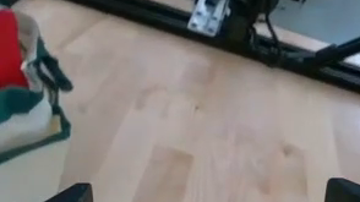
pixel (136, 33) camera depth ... 66.9 cm
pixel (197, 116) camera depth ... 52.5 cm
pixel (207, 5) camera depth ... 77.6 cm
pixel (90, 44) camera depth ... 60.4 cm
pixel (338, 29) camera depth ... 319.9 cm
